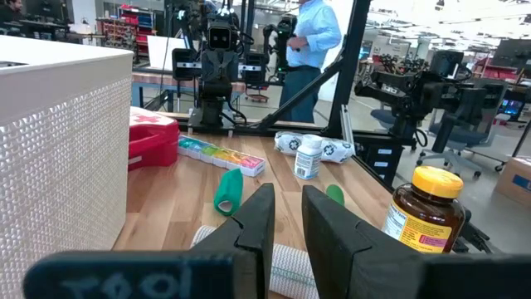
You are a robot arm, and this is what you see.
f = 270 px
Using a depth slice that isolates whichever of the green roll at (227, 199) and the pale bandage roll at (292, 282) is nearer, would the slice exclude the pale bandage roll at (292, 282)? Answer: no
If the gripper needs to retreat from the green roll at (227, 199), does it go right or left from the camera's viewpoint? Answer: right
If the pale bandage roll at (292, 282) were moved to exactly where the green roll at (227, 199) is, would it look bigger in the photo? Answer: no
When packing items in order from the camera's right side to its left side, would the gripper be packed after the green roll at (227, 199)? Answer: no
